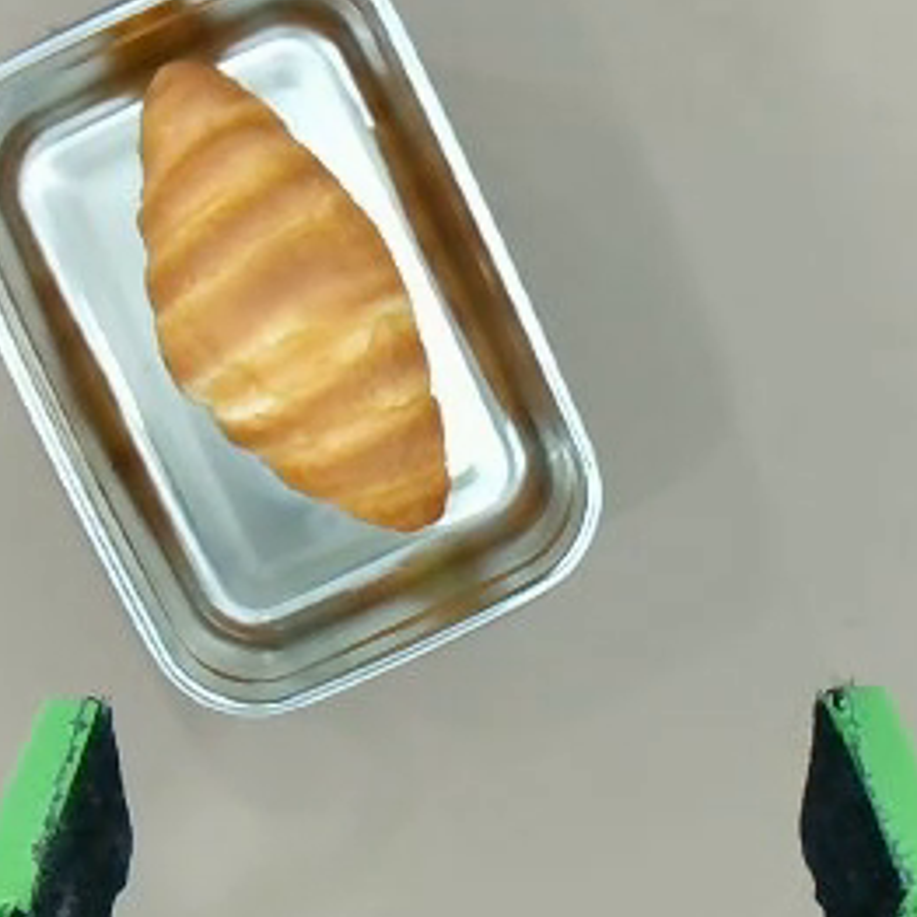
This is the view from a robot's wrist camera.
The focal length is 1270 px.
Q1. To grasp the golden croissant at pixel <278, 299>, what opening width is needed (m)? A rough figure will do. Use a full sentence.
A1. Edge to edge, the golden croissant at pixel <278, 299> spans 0.06 m.

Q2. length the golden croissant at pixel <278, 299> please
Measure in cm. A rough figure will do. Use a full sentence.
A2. In real life, the golden croissant at pixel <278, 299> is about 12 cm long.

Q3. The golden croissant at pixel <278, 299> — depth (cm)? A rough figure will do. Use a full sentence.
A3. Along the camera's viewing axis, the golden croissant at pixel <278, 299> is 33 cm out.

